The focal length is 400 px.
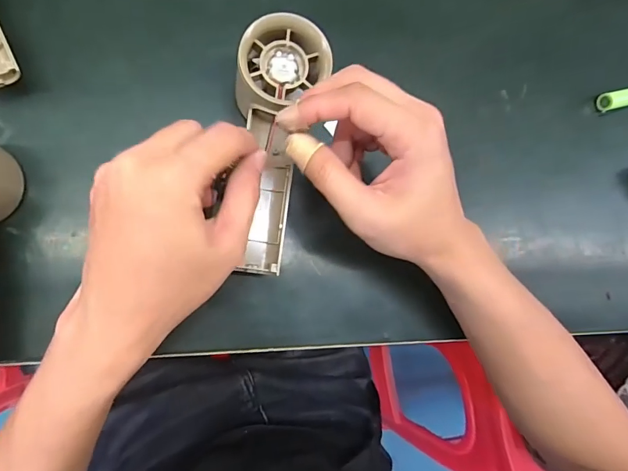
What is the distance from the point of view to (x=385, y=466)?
46.0 cm

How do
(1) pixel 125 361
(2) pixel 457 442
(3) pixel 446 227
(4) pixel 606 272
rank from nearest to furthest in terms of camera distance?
(1) pixel 125 361
(3) pixel 446 227
(4) pixel 606 272
(2) pixel 457 442

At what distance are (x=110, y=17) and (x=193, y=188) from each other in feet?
0.606

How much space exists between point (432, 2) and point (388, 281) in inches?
9.30

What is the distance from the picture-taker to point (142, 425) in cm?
41.1

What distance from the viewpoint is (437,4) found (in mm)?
348

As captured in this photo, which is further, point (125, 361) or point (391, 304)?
point (391, 304)

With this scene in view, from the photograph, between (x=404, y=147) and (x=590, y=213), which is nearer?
(x=404, y=147)

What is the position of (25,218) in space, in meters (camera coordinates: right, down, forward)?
(-0.191, -0.011, 0.248)

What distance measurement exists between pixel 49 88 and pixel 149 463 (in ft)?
1.246

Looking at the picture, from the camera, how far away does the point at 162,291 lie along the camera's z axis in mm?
181

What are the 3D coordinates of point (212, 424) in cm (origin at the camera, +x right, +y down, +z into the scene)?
(-11.3, 20.9, 43.3)

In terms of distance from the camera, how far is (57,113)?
26.1cm

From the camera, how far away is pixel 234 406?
43.5 centimetres

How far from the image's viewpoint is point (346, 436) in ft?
1.390

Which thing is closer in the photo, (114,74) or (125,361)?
(125,361)

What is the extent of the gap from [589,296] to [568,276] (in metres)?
0.025

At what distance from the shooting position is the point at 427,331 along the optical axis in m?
0.308

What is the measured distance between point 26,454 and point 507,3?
0.468 meters

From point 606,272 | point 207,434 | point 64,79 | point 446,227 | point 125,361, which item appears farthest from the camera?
point 207,434

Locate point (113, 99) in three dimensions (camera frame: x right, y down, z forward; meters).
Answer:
(-0.144, -0.097, 0.274)

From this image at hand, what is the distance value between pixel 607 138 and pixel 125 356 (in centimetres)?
42.0

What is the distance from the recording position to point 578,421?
11.35 inches
